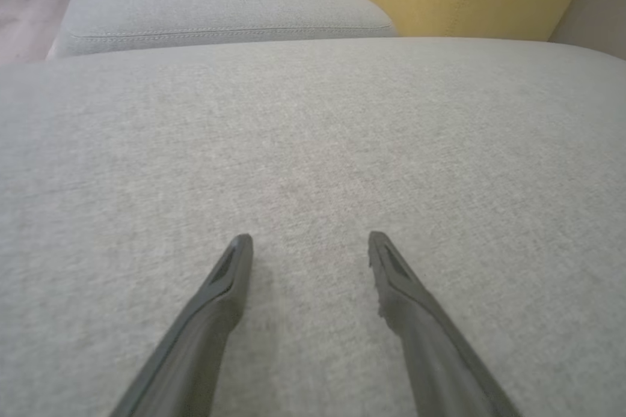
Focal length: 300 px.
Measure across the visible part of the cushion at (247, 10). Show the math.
True span: about 49.4 cm
Edge pixels: (61, 23), (372, 3)
Span in pixels = sqrt((372 - 61)^2 + (23 - 3)^2) = 312 px
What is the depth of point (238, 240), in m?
0.10
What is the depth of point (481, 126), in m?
0.18
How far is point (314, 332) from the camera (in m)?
0.09
